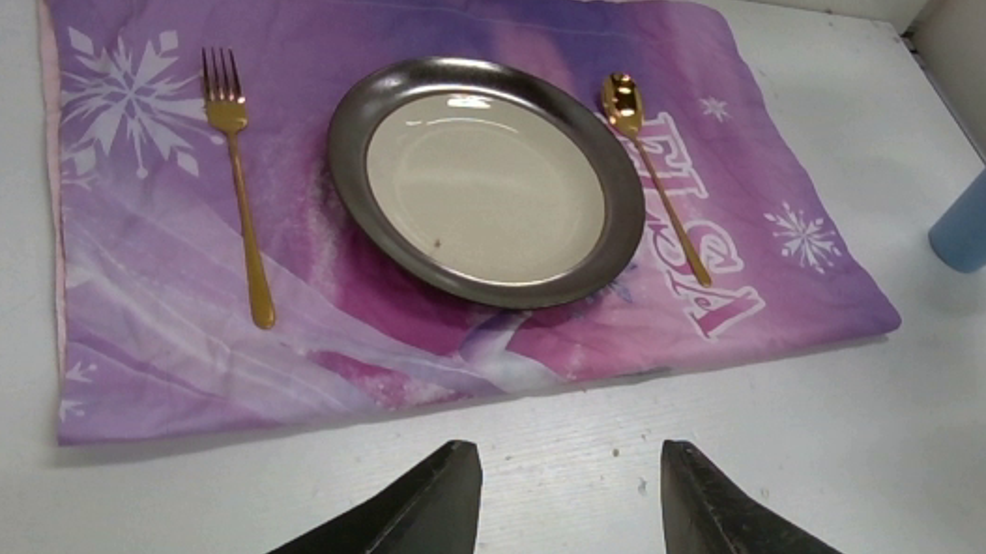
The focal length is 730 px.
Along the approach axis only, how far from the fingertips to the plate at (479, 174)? I'd say 35.9 cm.
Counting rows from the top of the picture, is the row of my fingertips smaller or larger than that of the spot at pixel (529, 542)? The row number is smaller for the fingertips.
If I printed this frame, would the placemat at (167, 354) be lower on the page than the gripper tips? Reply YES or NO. NO.
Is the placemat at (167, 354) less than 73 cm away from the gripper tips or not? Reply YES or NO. YES.
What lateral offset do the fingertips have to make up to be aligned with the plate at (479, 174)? Estimate: 7.5 cm to the left.
